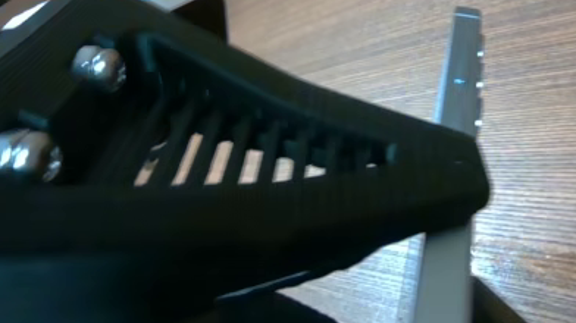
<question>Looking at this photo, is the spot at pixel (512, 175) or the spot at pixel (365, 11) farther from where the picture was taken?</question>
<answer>The spot at pixel (365, 11) is more distant.</answer>
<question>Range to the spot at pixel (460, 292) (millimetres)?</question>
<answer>I'd say 65 mm.</answer>
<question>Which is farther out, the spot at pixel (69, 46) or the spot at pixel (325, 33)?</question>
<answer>I think the spot at pixel (325, 33).</answer>
